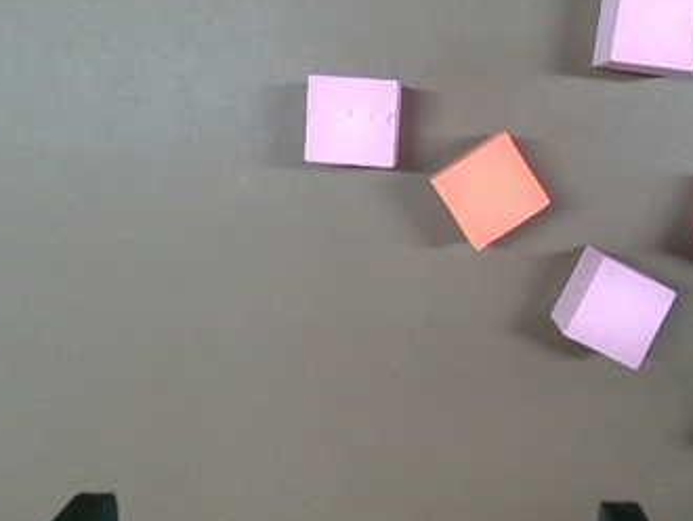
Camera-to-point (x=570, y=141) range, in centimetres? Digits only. 60.8
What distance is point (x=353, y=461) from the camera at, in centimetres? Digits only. 65.9
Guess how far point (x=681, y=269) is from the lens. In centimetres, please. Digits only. 61.6
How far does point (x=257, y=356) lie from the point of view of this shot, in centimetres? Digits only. 65.2
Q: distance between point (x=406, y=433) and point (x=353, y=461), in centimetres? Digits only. 4.8
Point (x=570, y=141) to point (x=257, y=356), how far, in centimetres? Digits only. 29.5
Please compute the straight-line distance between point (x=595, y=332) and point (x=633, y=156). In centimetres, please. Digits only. 14.4
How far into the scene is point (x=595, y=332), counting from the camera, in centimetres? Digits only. 56.6
